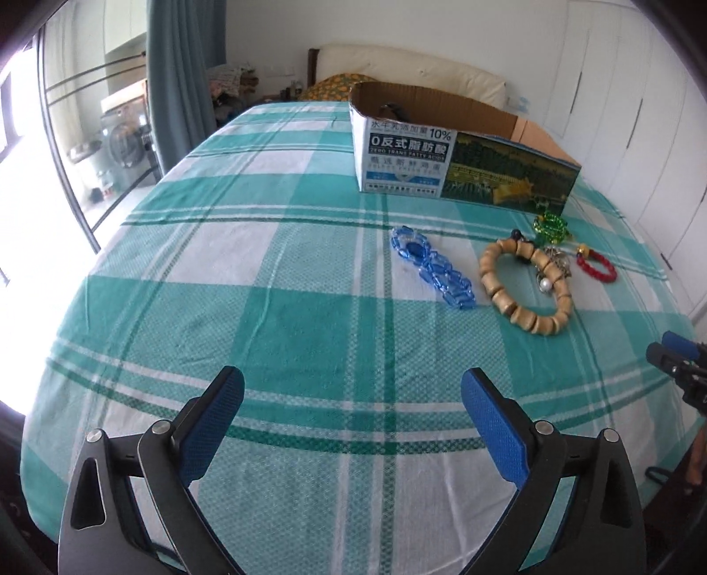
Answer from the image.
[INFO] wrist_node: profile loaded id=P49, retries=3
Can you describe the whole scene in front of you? I'm looking across a checked cloth spread over a large flat surface, with several beaded bracelets or similar trinkets lying on it and an open printed carton behind them. There are white cupboard doors to the right and a blue-grey curtain to the left. A washing machine can be seen in the bright area beyond the curtain.
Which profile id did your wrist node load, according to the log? The wrist node loaded profile P49.
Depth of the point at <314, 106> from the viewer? Approx. 55.5 centimeters.
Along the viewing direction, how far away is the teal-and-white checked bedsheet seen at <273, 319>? Approx. 16.1 centimeters.
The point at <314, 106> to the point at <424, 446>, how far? Approx. 70.2 centimeters.
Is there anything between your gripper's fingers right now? No, nothing.
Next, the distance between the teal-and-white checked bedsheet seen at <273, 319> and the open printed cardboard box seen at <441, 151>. Approx. 21.1 centimeters.
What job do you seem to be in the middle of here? Possibly putting bracelets into a box.
